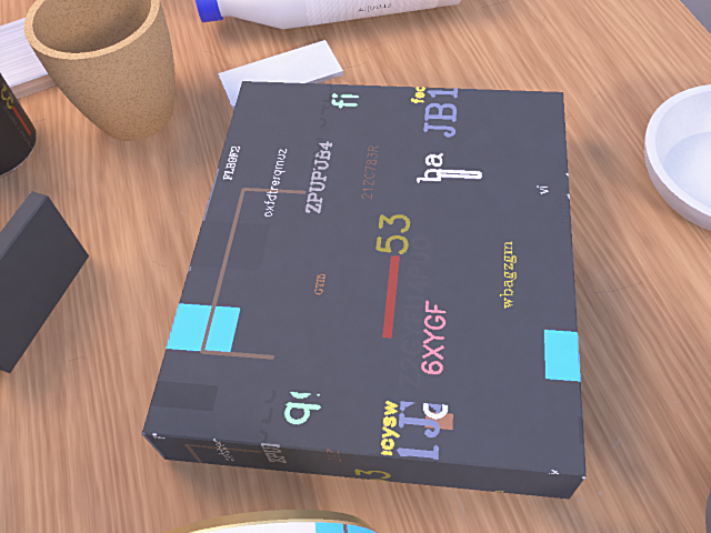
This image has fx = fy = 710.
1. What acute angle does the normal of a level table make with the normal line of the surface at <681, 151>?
Approx. 0°.
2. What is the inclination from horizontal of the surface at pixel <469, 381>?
Approx. 0°.
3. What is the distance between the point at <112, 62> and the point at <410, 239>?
Approx. 177 mm.
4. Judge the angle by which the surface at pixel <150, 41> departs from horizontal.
Approx. 89°.
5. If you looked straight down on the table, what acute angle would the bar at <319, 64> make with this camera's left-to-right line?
Approx. 22°.
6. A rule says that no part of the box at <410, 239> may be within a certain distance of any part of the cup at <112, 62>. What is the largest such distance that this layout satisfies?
Approx. 41 mm.
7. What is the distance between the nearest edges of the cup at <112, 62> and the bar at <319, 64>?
Approx. 30 mm.
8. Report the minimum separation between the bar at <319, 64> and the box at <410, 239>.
Approx. 16 mm.
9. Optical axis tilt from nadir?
Approx. 33°.
